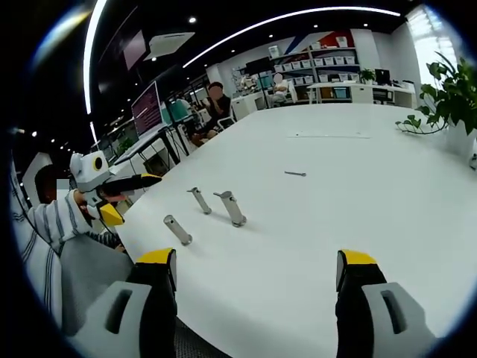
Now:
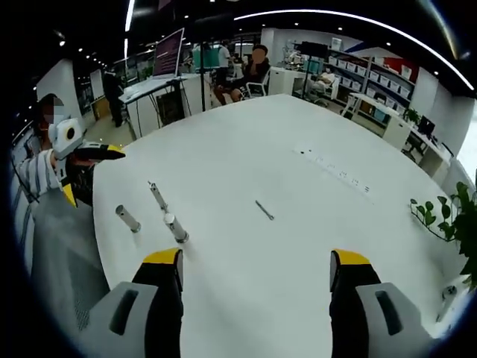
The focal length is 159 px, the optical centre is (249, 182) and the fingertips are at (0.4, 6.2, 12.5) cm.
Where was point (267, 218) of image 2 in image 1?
[300, 177]
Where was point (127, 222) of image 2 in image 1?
[177, 235]
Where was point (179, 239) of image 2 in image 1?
[237, 223]
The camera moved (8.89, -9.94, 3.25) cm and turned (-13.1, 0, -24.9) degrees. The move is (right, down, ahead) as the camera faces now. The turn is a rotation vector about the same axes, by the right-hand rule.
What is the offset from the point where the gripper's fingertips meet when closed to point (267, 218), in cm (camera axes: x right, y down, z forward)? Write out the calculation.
Same point in image 1: (300, 177)
Lens distortion: small
With the camera's turn undone = (300, 177) rotated by (13.1, 0, 24.9) degrees = (306, 164)
Shift in y = 164 − 218 = -54 px
Pixels from centre = 164 − 182 = -18 px
Depth = (focal length × move down − pixels from centre × move ahead) ÷ shift = (159 × (-9.94) − (-18) × 3.25) ÷ (-54) = (-1580.46 − (-58.5)) ÷ (-54) = -1521.96 ÷ (-54) = 28.2 cm
Right of the camera ≈ 3.3 cm
Down from the camera ≈ 6.6 cm
Offset = (right, down, depth) − fingertips = (3.3, 6.6, 28.2) − (0.4, 6.2, 12.5) = (2.9, 0.4, 15.7) cm
Would closing now pinch that exact spot? no
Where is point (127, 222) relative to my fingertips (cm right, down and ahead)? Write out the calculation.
Same point in image 1: (177, 235)
Lens distortion: too large to triangulate
Depth ≈ 22.3 cm
Right of the camera ≈ -22.7 cm
Down from the camera ≈ 7.5 cm
Offset = (right, down, depth) − fingertips = (-22.7, 7.5, 22.3) − (0.4, 6.2, 12.5) = (-23.1, 1.3, 9.8) cm
Would closing now pinch that exact spot? no
